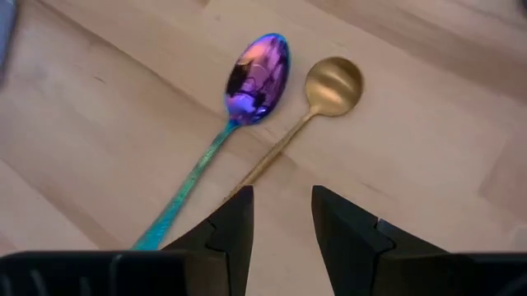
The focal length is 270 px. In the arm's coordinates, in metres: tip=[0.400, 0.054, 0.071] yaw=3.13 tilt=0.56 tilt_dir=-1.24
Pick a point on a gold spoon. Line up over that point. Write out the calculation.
Gold spoon: pixel (309, 116)
Going straight down, the gripper lands at: (300, 194)
Offset right in the image: about 0.007 m
Offset up in the image: about 0.054 m
Image right, in the arm's axes = (cos(yaw), sin(yaw)) = (cos(3.13), sin(3.13)) = (-1.000, 0.012)
Image up, in the arm's axes = (-sin(yaw), cos(yaw)) = (-0.012, -1.000)
Move = offset right * image right + offset up * image up = 0.007 * (-1.000, 0.012) + 0.054 * (-0.012, -1.000) = (-0.008, -0.054) m
New position = tip + move = (0.400, 0.054) + (-0.008, -0.054) = (0.392, 0.000) m
Distance to move = sqrt((-0.008)^2 + (-0.054)^2) = 0.055 m
Lined up already (within 0.02 m)? 0.055 >= 0.02, so no
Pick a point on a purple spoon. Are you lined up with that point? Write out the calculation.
Purple spoon: pixel (240, 116)
Going straight down, the gripper lands at: (300, 194)
Offset right in the image: about -0.040 m
Offset up in the image: about 0.054 m
Image right, in the arm's axes = (cos(yaw), sin(yaw)) = (cos(3.13), sin(3.13)) = (-1.000, 0.012)
Image up, in the arm's axes = (-sin(yaw), cos(yaw)) = (-0.012, -1.000)
Move = offset right * image right + offset up * image up = -0.040 * (-1.000, 0.012) + 0.054 * (-0.012, -1.000) = (0.039, -0.054) m
New position = tip + move = (0.400, 0.054) + (0.039, -0.054) = (0.439, 0.000) m
Distance to move = sqrt(0.039^2 + (-0.054)^2) = 0.067 m
Lined up (within 0.02 m)? 0.067 >= 0.02, so no
